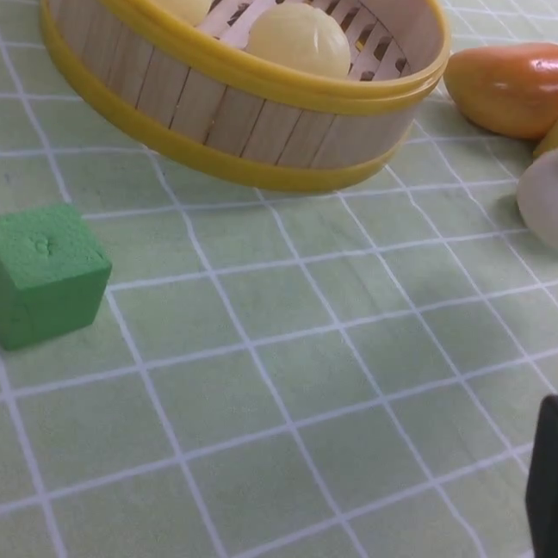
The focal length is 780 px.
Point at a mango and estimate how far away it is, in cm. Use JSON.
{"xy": [527, 89], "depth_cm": 50.8}
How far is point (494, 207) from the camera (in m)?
0.507
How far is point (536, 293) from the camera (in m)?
0.455
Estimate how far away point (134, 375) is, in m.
0.300
